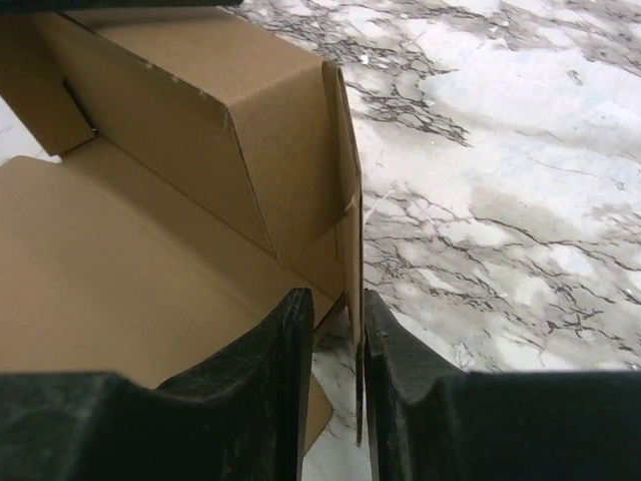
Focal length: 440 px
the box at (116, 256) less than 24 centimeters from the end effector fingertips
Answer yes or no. yes
